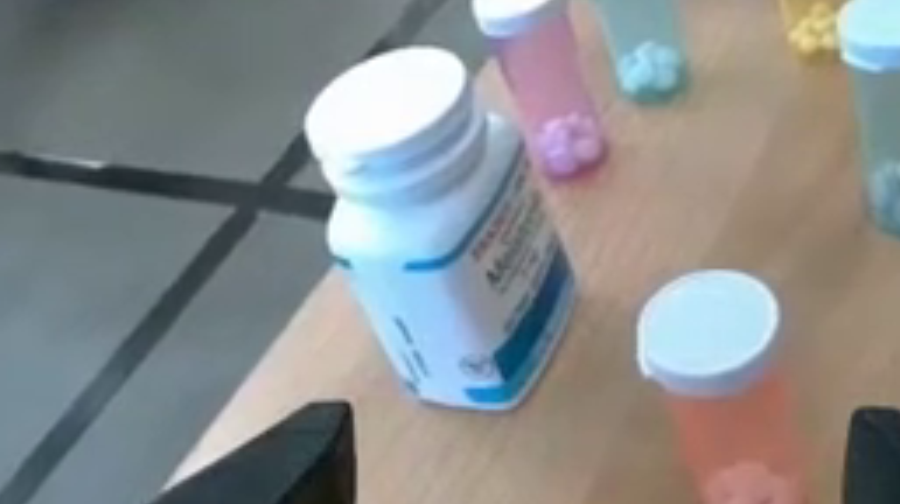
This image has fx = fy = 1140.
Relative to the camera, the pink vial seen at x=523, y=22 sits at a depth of 318 millimetres.
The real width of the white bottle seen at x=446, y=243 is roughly 50 millimetres.
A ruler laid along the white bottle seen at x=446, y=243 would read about 92 millimetres.
